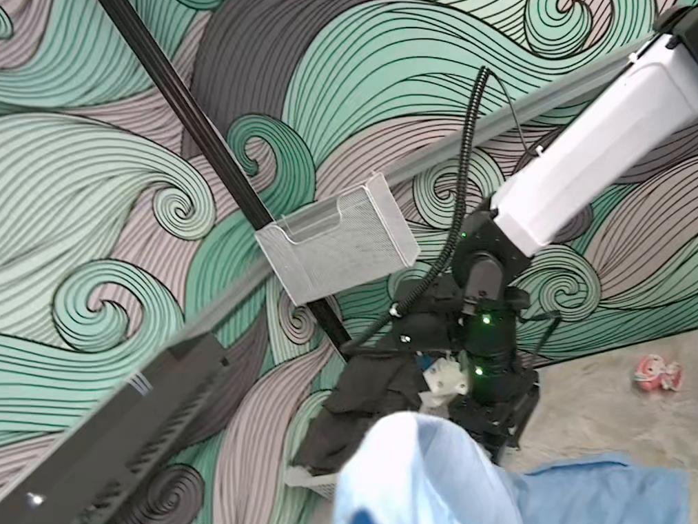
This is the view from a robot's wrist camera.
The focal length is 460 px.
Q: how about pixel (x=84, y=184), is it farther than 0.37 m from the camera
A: yes
